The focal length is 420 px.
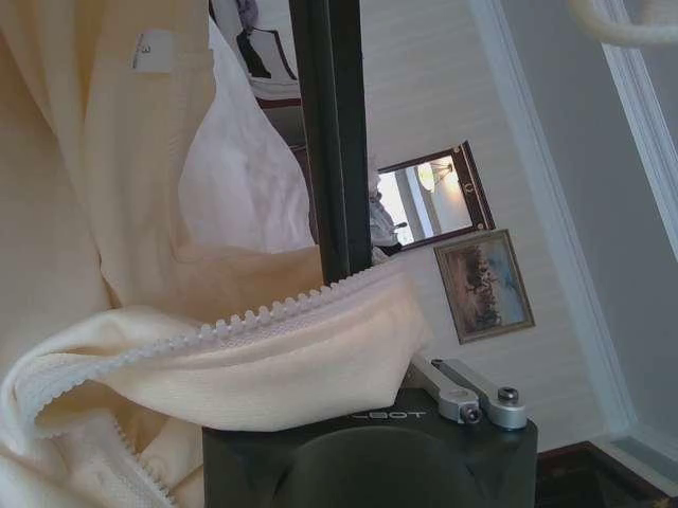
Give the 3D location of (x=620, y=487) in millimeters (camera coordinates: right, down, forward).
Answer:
(1876, 1515, 2696)

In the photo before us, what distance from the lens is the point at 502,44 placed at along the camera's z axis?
3470mm

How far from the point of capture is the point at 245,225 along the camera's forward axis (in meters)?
0.450

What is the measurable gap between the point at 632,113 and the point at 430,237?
5.004 feet

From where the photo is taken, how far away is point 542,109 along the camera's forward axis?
128.25 inches

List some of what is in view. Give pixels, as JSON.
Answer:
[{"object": "zipped cloth", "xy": [264, 349]}]

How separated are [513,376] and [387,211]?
1.666 meters

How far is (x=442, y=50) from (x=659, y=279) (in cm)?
240.0

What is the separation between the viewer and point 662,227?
2381mm

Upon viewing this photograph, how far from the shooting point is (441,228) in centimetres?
336.1

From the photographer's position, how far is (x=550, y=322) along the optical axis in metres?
3.304

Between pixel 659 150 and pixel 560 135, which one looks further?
pixel 560 135

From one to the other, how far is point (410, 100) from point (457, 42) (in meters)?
0.638

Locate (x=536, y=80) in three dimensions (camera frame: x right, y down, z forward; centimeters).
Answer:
(159.1, -138.7, 323.1)

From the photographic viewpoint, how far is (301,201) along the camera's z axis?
1.325 meters

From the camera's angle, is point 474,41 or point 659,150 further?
point 474,41

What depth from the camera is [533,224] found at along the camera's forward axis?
11.039 feet

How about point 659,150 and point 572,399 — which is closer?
point 659,150
